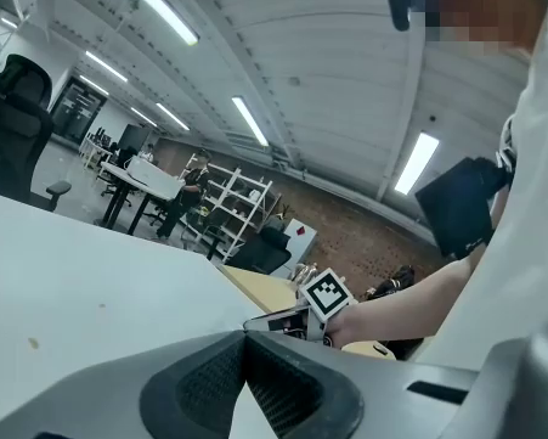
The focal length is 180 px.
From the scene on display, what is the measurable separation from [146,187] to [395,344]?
4.425 meters

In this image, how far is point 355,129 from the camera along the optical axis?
258.5 centimetres

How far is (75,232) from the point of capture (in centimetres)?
26.7

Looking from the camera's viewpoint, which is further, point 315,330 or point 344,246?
point 344,246

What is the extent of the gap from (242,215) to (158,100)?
4.168 m

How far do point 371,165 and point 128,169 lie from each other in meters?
3.768

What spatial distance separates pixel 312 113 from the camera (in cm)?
275.5

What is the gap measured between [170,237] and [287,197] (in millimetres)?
2799

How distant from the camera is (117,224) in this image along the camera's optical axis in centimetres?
207.7

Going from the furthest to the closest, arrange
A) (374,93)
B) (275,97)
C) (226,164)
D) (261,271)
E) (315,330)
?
(226,164) → (275,97) → (374,93) → (261,271) → (315,330)

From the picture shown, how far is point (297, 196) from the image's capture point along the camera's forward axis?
14.607ft

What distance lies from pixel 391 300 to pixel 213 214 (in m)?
3.895

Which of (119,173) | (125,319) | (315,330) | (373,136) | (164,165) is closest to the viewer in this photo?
(125,319)

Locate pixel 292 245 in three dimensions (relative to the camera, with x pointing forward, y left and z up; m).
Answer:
(3.431, -0.347, -0.472)

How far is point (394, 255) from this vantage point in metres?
3.389

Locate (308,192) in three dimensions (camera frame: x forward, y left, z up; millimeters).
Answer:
(4400, -806, 635)

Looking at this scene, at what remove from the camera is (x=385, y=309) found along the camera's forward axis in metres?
0.275

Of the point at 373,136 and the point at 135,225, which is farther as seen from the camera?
the point at 373,136

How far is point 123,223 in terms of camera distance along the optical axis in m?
2.264

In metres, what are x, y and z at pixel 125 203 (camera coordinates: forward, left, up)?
(3.242, 3.200, 0.439)

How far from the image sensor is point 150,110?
4.539 m

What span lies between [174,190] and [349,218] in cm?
341.6

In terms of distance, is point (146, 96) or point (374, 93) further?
point (146, 96)
